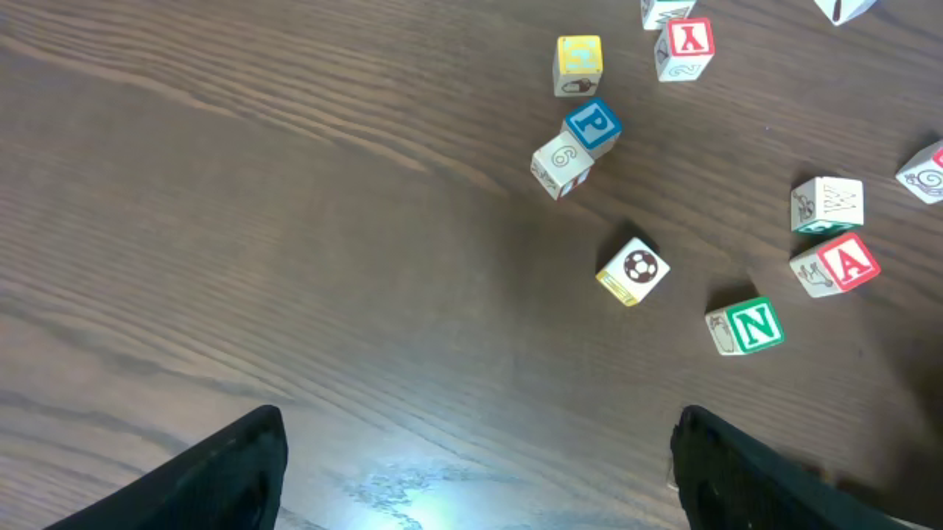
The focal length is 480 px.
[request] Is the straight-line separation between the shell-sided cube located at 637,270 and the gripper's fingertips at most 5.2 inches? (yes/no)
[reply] No
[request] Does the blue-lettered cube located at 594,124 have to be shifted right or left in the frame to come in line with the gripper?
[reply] Left
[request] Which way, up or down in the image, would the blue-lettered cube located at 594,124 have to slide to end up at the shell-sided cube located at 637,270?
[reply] Down
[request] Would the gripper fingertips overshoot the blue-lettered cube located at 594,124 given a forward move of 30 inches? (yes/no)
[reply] Yes
